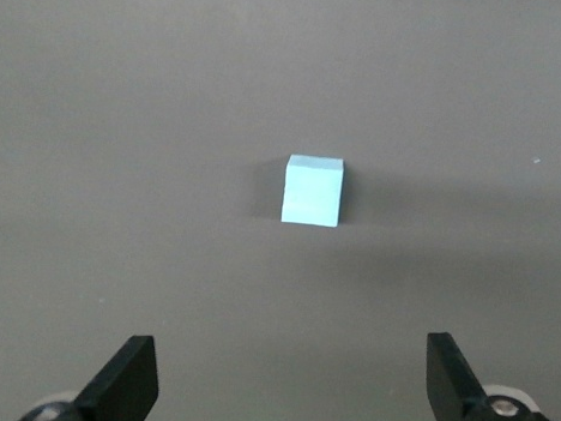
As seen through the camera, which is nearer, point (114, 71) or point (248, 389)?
point (114, 71)

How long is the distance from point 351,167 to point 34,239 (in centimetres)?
39.4

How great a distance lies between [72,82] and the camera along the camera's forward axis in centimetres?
52.9

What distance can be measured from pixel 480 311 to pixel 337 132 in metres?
0.283

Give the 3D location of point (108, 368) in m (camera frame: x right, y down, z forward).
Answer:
(-0.048, 0.044, 0.137)

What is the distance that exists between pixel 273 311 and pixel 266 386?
0.365 feet

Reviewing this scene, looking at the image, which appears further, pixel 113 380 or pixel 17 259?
pixel 17 259

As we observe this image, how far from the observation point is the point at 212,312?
0.597 m

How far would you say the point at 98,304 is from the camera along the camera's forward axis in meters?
0.610

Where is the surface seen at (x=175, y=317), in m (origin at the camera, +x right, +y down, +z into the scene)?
(-0.130, 0.133, 0.605)

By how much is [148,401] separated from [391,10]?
444 millimetres

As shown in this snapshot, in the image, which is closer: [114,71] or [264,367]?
[114,71]

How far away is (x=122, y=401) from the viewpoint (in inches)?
5.29

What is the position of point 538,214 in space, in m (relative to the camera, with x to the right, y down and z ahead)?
(0.300, 0.004, 0.514)

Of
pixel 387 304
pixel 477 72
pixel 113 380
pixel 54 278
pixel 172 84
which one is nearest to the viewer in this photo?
pixel 113 380

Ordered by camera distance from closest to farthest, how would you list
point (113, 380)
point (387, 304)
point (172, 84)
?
point (113, 380) < point (172, 84) < point (387, 304)

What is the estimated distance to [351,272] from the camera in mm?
561

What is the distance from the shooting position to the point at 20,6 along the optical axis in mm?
510

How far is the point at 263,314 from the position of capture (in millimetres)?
591

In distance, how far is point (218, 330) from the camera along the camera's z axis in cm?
60.4

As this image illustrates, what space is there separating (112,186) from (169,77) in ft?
0.481

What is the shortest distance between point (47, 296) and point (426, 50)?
54.4 cm

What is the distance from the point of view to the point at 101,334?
2.044 feet
